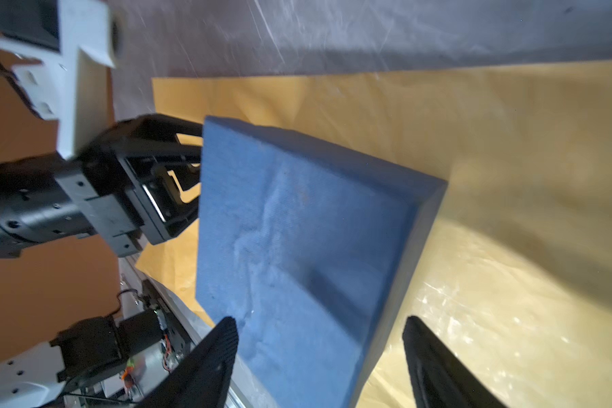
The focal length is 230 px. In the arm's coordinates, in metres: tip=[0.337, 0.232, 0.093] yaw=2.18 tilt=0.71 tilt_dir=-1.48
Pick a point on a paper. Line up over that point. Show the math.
Paper: pixel (531, 285)
Where the gripper would land: (336, 314)
Gap right in the picture ≈ 0.071 m
Gap up in the picture ≈ 0.008 m
Picture right, in the arm's axes = (cos(yaw), sin(yaw)) = (cos(2.18), sin(2.18)) = (-0.572, 0.820)
Picture up, in the arm's axes = (-sin(yaw), cos(yaw)) = (-0.820, -0.572)
Move = gap right * picture right + gap up * picture up = 0.071 * (-0.572, 0.820) + 0.008 * (-0.820, -0.572) = (-0.047, 0.054) m
Goal = tip + move = (0.337, 0.232) + (-0.047, 0.054) = (0.290, 0.286) m
Distance to move = sqrt((-0.047)^2 + 0.054^2) = 0.072 m
Already lined up (within 0.02 m)? 0.072 >= 0.02, so no
